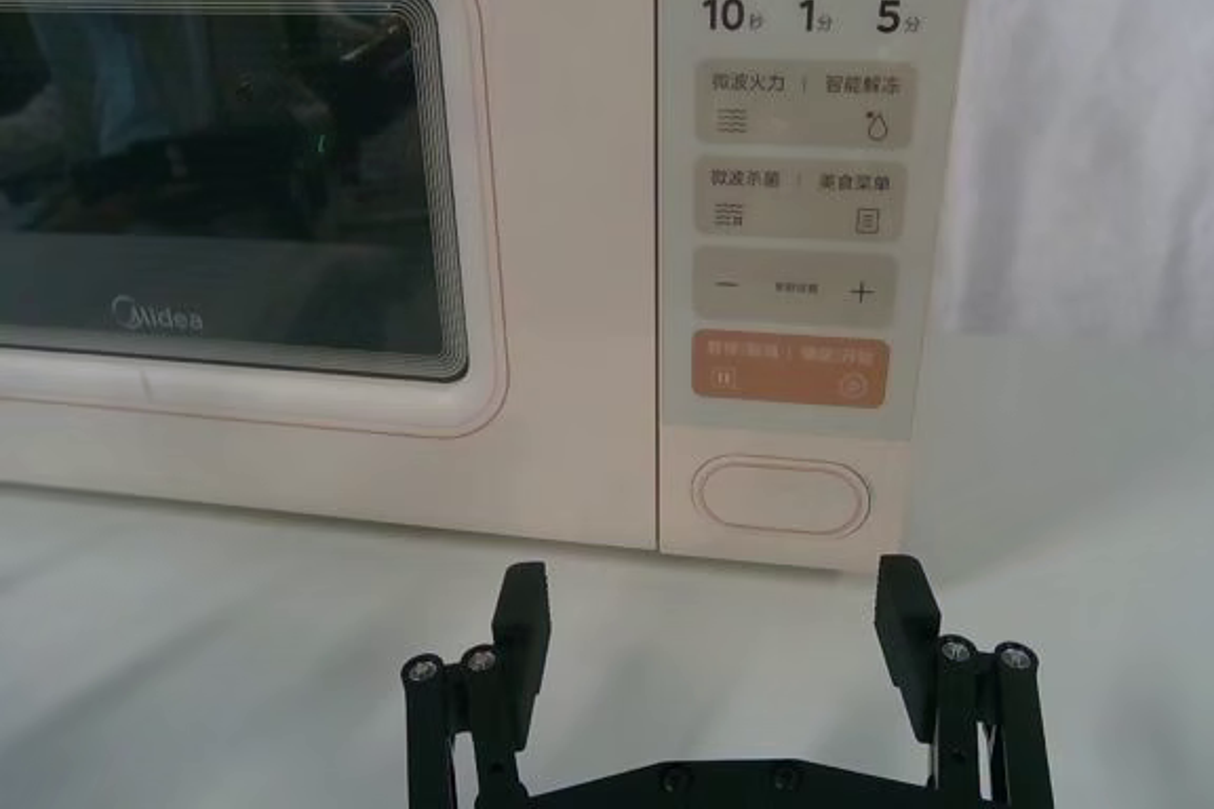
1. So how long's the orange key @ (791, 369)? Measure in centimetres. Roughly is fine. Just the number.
6
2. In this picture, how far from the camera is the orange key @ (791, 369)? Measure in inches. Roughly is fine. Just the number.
10
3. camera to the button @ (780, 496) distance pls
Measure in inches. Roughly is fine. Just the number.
11
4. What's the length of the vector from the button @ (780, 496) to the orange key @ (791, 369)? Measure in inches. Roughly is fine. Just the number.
2
